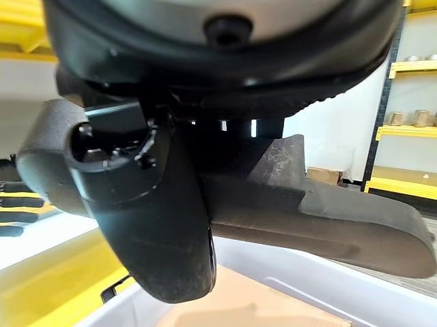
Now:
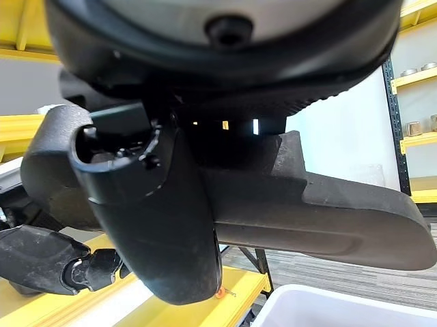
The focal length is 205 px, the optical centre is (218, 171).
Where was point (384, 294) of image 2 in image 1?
hidden
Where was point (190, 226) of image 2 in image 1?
on the gripper
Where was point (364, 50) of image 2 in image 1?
on the gripper
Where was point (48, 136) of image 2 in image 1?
moved
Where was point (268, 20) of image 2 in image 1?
on the gripper
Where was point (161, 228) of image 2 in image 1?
on the gripper
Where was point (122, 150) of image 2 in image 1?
on the gripper
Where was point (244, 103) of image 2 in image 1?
on the gripper
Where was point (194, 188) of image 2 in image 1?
on the gripper
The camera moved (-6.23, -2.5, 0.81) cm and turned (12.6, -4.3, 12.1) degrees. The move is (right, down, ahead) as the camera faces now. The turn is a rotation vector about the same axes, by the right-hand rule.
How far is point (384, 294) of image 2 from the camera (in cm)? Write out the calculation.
Same point in image 1: hidden, so can't triangulate
Estimated depth ≈ 90.7 cm
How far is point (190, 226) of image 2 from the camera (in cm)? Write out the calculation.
Same point in image 1: it moves with the camera, so can't triangulate
Estimated depth ≈ 6.9 cm
